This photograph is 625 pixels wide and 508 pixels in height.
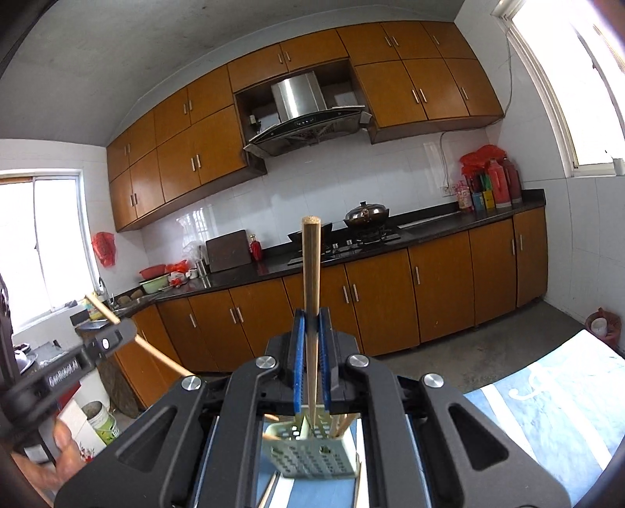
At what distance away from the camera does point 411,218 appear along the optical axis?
70.52 inches

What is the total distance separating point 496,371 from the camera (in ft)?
3.036

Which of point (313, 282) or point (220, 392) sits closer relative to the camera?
point (220, 392)

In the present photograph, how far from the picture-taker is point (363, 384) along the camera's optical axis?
0.070m

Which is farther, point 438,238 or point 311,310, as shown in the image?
point 438,238

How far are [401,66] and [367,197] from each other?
1087mm

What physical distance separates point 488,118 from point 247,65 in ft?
6.325

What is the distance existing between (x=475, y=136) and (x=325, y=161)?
1380 mm

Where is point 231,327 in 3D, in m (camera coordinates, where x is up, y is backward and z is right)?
(-0.512, -1.555, -0.564)

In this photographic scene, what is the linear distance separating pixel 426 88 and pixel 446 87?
17.6 cm

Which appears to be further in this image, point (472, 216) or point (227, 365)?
point (227, 365)

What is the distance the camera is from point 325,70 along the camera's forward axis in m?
1.439

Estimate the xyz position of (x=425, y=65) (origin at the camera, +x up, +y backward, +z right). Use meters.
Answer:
(1.391, -1.221, 0.835)

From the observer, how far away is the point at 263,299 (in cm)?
147.6

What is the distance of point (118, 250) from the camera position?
1855 millimetres

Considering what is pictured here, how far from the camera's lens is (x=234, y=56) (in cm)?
142.2

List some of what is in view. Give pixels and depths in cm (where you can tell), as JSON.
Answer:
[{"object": "holder", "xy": [313, 453], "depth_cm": 24.5}, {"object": "cloth", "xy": [547, 403]}]

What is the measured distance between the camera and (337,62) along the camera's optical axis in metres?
1.346
